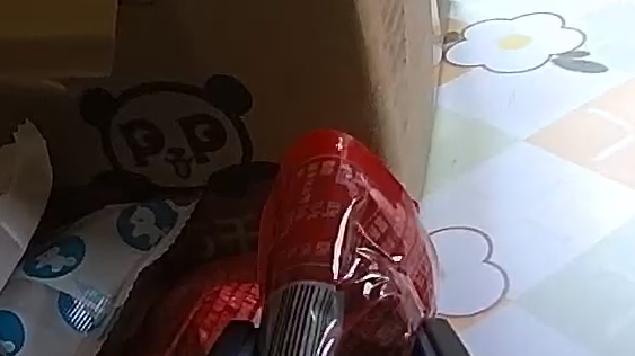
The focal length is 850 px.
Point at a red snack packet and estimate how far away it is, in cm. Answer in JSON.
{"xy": [347, 251], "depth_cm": 13.8}
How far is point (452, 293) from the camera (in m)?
0.214
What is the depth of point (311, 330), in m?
0.126
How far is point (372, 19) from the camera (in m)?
0.195
